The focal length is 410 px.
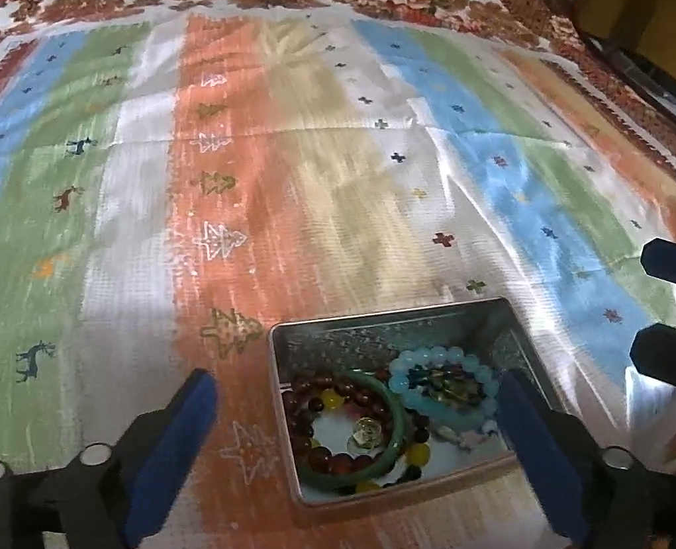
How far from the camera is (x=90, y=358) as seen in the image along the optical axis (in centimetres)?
22.1

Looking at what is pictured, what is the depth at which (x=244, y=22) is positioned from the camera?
0.600 meters

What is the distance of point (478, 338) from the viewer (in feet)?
0.819

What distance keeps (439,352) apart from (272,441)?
118mm

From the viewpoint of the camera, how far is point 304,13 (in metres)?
0.670

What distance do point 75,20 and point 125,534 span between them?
34.48 inches

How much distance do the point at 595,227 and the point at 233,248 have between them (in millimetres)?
411

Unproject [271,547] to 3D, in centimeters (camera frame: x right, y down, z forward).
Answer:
(-3.7, 14.3, 17.7)

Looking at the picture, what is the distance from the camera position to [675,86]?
843mm

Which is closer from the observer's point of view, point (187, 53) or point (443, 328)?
point (443, 328)

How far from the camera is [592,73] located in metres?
0.865

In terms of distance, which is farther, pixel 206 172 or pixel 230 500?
pixel 206 172

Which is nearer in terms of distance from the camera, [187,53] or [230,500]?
[230,500]

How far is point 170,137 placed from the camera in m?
0.379

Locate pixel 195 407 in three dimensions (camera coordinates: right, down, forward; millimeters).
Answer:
(-38, 35, 100)

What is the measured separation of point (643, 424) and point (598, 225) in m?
0.261

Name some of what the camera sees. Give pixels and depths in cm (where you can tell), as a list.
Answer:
- green bangle (383, 460)
- pale blue bead bracelet (446, 381)
- gold charm (369, 430): 23.4 cm
- metal tin (388, 325): 22.0 cm
- striped bedspread (283, 176): 36.9 cm

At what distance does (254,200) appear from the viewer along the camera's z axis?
345 millimetres
